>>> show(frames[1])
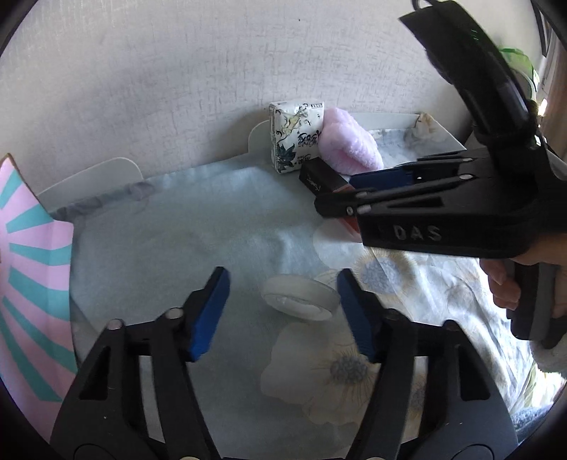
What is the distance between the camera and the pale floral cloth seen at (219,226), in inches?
About 7.1 inches.
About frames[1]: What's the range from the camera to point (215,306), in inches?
About 3.7 inches from the camera.
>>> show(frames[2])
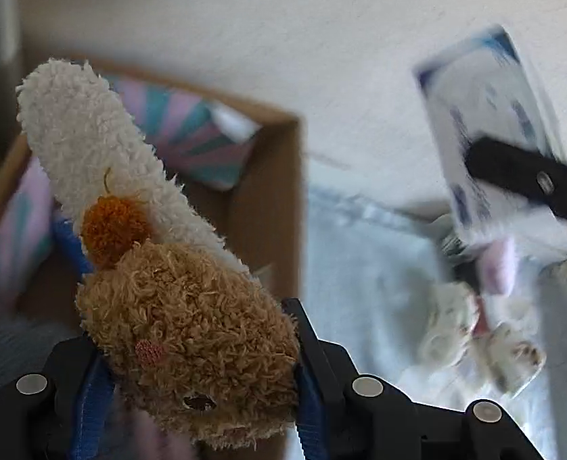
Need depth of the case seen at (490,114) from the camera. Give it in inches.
4.8 inches, roughly.
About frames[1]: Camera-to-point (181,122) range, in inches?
Roughly 6.8 inches.
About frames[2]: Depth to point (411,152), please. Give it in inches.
Its depth is about 14.7 inches.
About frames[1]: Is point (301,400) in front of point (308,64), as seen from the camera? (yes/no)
Yes.
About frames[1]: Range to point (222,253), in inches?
It's roughly 6.6 inches from the lens.
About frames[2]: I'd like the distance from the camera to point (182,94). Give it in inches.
Looks like 11.5 inches.
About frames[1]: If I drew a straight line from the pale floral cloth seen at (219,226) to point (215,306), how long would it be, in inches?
Roughly 3.9 inches.
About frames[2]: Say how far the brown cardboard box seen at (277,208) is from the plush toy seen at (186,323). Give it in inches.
About 8.6 inches, straight-line.
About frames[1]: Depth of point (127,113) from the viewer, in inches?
5.4 inches or so.
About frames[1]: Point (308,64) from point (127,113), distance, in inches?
Approximately 7.1 inches.
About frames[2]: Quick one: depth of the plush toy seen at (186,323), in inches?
I'd say 3.5 inches.
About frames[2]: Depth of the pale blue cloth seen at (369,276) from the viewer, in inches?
Estimated at 15.6 inches.
